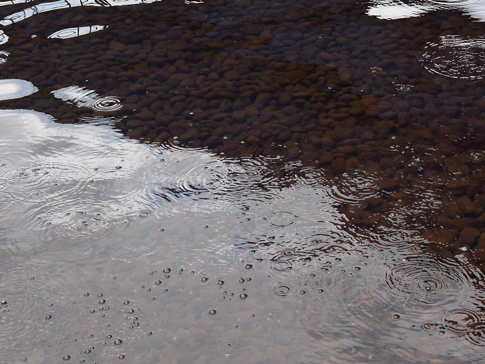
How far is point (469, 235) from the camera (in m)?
1.903
